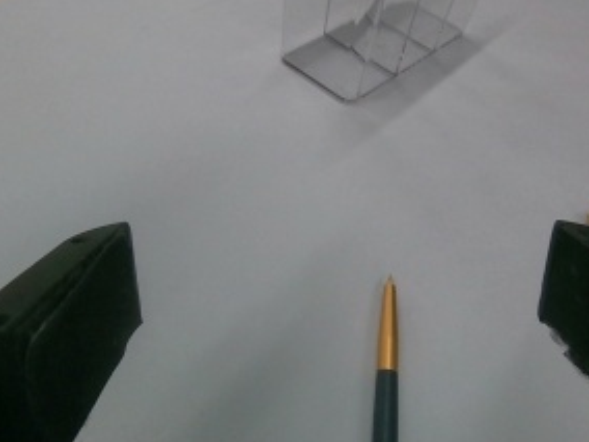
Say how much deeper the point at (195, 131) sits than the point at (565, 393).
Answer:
6.4 centimetres
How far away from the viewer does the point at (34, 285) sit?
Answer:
6.5 centimetres
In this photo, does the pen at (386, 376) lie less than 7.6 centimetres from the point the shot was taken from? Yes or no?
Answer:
no
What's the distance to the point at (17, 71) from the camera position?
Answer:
24.5 centimetres
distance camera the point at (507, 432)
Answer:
15.5 centimetres
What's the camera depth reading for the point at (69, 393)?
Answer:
6.6 centimetres
